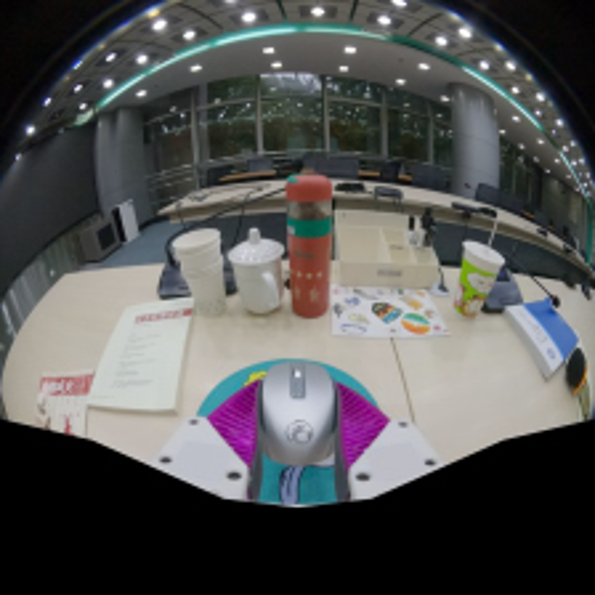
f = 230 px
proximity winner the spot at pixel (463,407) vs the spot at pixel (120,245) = The spot at pixel (463,407).
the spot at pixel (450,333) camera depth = 339 millimeters.
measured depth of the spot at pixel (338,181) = 1889 millimeters.
